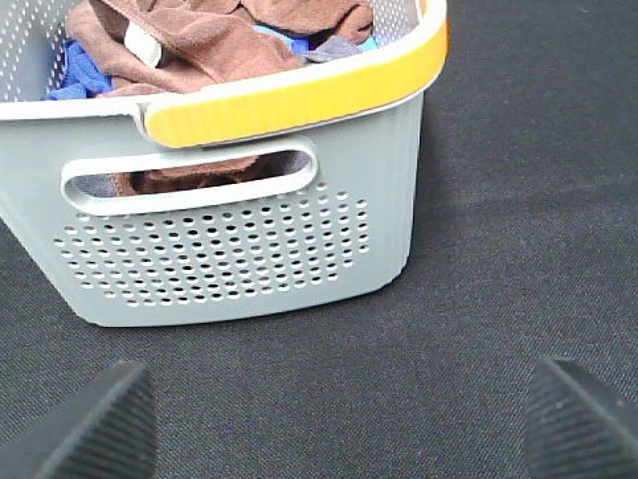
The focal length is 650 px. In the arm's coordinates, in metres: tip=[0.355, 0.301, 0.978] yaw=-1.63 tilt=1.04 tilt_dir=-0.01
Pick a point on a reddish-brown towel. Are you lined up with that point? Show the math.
Reddish-brown towel: at (216, 20)
Going straight down, the gripper lands: below the picture
Offset right in the picture ≈ -0.089 m
Offset up in the picture ≈ 0.336 m
Picture right, in the arm's axes = (cos(yaw), sin(yaw)) = (cos(-1.63), sin(-1.63)) = (-0.059, -0.998)
Picture up, in the arm's axes = (-sin(yaw), cos(yaw)) = (0.998, -0.059)
Move = offset right · picture right + offset up · picture up = -0.089 · (-0.059, -0.998) + 0.336 · (0.998, -0.059) = (0.341, 0.069) m
Target = tip + move = (0.355, 0.301) + (0.341, 0.069) = (0.696, 0.370) m
Distance to move = √(0.341² + 0.069²) = 0.348 m
Lined up (within 0.02 m)? 0.348 ≥ 0.02, so no
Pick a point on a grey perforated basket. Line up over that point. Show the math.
Grey perforated basket: at (237, 238)
Going straight down, the gripper lands: below the picture
Offset right in the picture ≈ -0.066 m
Offset up in the picture ≈ 0.174 m
Picture right, in the arm's axes = (cos(yaw), sin(yaw)) = (cos(-1.63), sin(-1.63)) = (-0.059, -0.998)
Picture up, in the arm's axes = (-sin(yaw), cos(yaw)) = (0.998, -0.059)
Move = offset right · picture right + offset up · picture up = -0.066 · (-0.059, -0.998) + 0.174 · (0.998, -0.059) = (0.178, 0.056) m
Target = tip + move = (0.355, 0.301) + (0.178, 0.056) = (0.533, 0.357) m
Distance to move = √(0.178² + 0.056²) = 0.187 m
Already lined up (within 0.02 m)? 0.187 ≥ 0.02, so no
